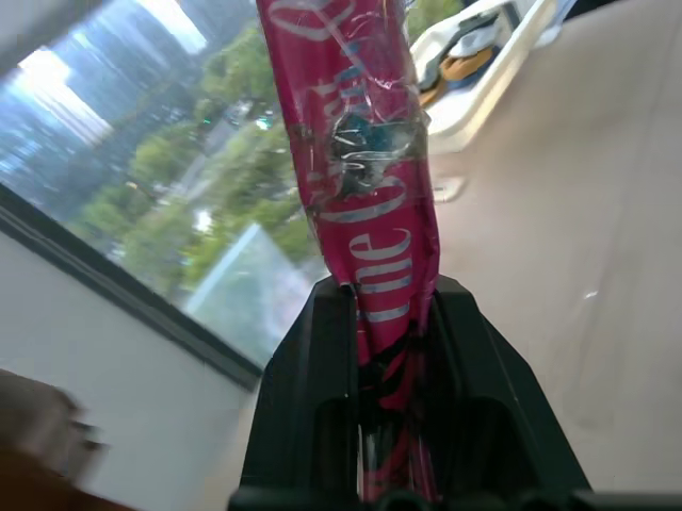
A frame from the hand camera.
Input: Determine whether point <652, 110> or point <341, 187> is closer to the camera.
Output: point <341, 187>
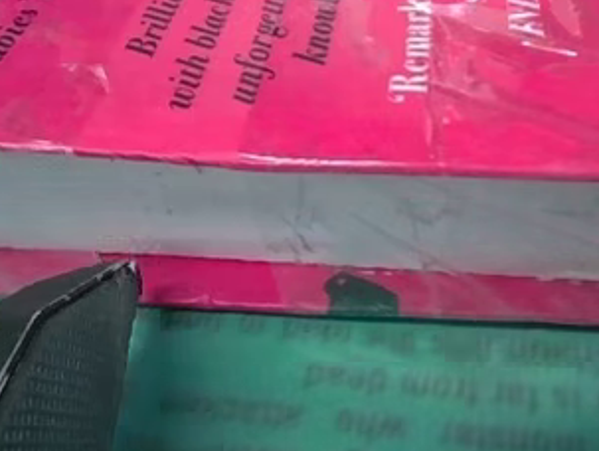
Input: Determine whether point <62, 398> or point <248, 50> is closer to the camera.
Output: point <62, 398>
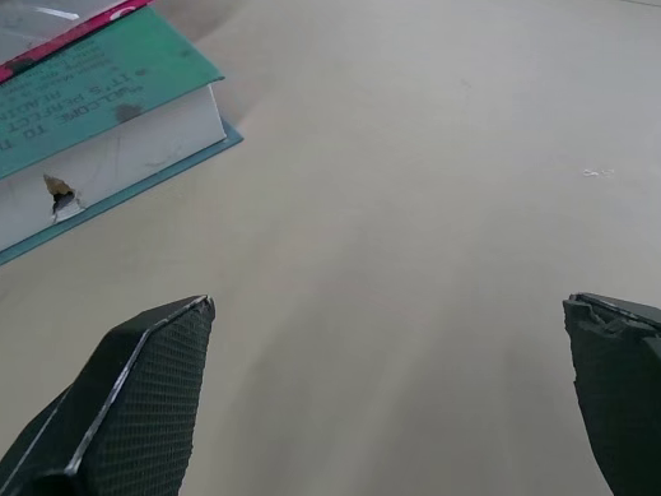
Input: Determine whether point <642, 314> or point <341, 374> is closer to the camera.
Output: point <642, 314>
